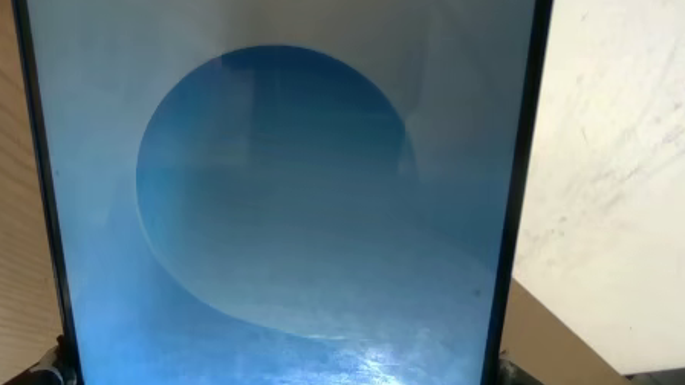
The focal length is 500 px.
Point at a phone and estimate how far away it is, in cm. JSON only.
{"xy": [285, 81], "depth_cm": 7.5}
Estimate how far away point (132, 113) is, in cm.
7.7
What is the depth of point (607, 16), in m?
0.385
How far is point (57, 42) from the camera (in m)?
0.074
